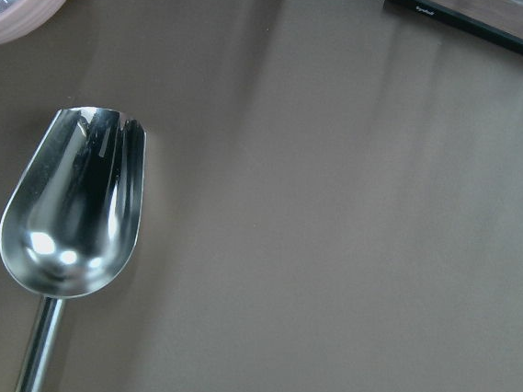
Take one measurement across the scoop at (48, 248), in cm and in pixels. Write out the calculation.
True size ≈ 8.8 cm
Edge pixels: (0, 223), (111, 281)
Apparent size = √((111 - 0)² + (281 - 223)²) = 125 px
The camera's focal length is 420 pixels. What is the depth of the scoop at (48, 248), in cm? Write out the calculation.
Depth = focal length × true size / apparent size = 420 × 8.8 / 125 = 29.6 cm
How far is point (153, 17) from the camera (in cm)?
34.6
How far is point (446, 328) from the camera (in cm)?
36.7
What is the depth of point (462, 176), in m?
0.365
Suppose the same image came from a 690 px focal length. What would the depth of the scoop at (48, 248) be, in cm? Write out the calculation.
Depth = focal length × true size / apparent size = 690 × 8.8 / 125 = 48.6 cm
